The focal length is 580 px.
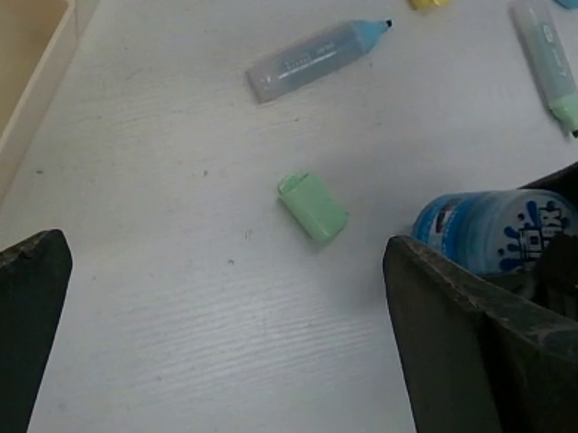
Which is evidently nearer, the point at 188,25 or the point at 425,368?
the point at 425,368

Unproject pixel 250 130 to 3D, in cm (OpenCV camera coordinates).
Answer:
(-2.4, -5.3, 35.5)

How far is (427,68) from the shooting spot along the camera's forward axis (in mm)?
396

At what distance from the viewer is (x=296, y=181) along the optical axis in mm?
353

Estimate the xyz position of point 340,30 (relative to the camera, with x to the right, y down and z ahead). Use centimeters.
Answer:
(3.3, -11.8, 36.4)

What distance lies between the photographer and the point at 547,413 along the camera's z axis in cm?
7.3

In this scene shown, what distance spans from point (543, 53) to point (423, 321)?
1.166ft

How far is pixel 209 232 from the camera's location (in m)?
0.35

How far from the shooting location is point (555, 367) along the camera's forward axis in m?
0.07

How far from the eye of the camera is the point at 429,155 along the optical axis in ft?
1.30

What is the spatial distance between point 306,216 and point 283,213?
0.72 inches

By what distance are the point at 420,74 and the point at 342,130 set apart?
71mm

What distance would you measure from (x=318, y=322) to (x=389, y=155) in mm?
117

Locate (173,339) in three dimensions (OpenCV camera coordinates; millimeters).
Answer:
(-68, 71, 339)

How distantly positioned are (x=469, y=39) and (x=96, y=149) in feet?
0.87

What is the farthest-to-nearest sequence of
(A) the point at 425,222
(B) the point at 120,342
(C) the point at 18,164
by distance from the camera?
(A) the point at 425,222 → (B) the point at 120,342 → (C) the point at 18,164

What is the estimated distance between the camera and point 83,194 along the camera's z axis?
323 millimetres

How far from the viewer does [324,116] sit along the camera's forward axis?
37.1 cm

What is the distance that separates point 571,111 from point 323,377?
25.4cm

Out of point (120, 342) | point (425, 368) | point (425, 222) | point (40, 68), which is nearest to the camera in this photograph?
point (425, 368)

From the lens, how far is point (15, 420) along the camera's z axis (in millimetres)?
118

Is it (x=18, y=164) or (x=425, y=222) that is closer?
(x=18, y=164)

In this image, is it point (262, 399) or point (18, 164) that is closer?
point (18, 164)
